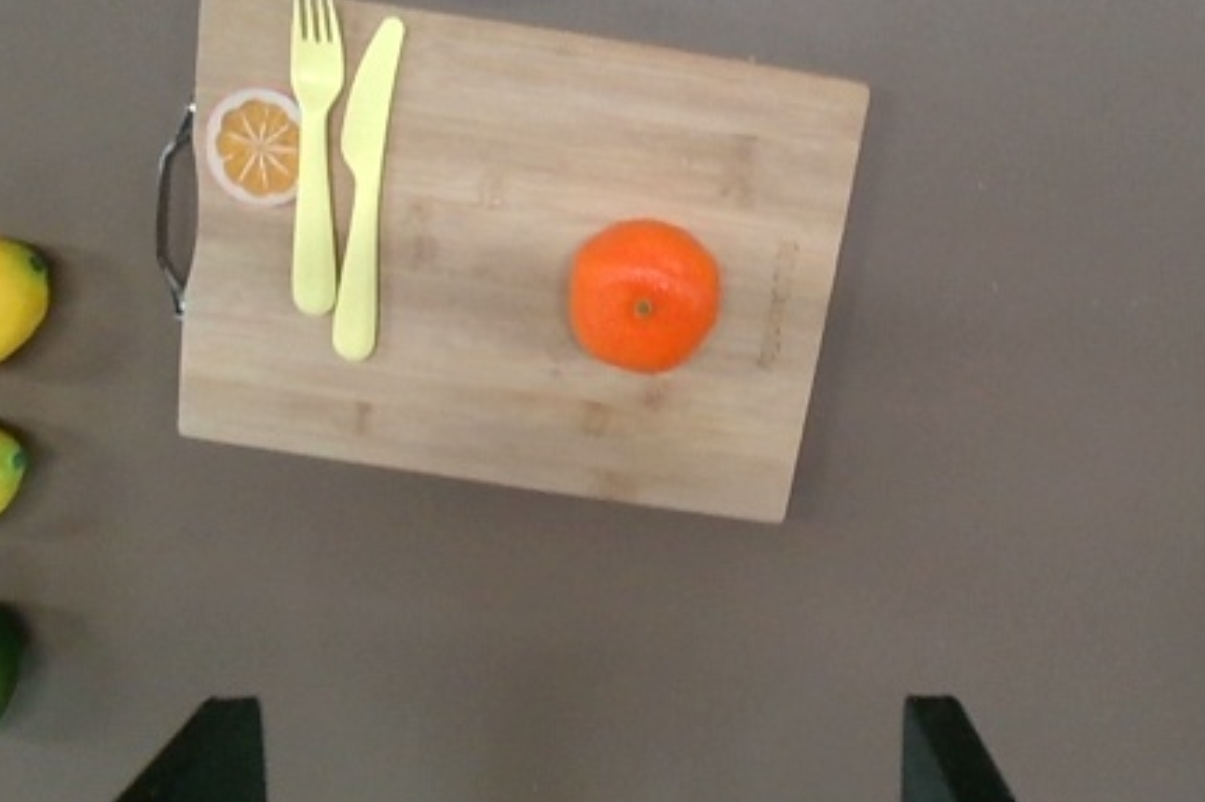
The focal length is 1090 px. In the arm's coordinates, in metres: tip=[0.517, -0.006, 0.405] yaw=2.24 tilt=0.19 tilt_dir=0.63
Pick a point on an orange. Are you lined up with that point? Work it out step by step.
Orange: at (641, 272)
Going straight down, the gripper lands at: (637, 227)
Gap right in the picture ≈ 0.001 m
Gap up in the picture ≈ -0.016 m
Picture right, in the arm's axes = (cos(yaw), sin(yaw)) = (cos(2.24), sin(2.24)) = (-0.620, 0.784)
Picture up, in the arm's axes = (-sin(yaw), cos(yaw)) = (-0.784, -0.620)
Move = gap right × picture right + gap up × picture up = 0.001 × (-0.620, 0.784) + (-0.016) × (-0.784, -0.620) = (0.012, 0.011) m
Target = tip + move = (0.517, -0.006) + (0.012, 0.011) = (0.529, 0.005) m
Distance to move = √(0.012² + 0.011²) = 0.016 m
Lined up (within 0.02 m)? 0.016 < 0.02, so yes
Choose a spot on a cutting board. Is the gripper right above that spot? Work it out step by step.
Cutting board: at (538, 138)
Going straight down, the gripper lands at: (637, 227)
Gap right in the picture ≈ -0.050 m
Gap up in the picture ≈ 0.040 m
Picture right, in the arm's axes = (cos(yaw), sin(yaw)) = (cos(2.24), sin(2.24)) = (-0.620, 0.784)
Picture up, in the arm's axes = (-sin(yaw), cos(yaw)) = (-0.784, -0.620)
Move = gap right × picture right + gap up × picture up = -0.050 × (-0.620, 0.784) + 0.040 × (-0.784, -0.620) = (0.000, -0.064) m
Target = tip + move = (0.517, -0.006) + (0.000, -0.064) = (0.517, -0.070) m
Distance to move = √(0.000² + (-0.064)²) = 0.064 m
Lined up (within 0.02 m)? 0.064 ≥ 0.02, so no
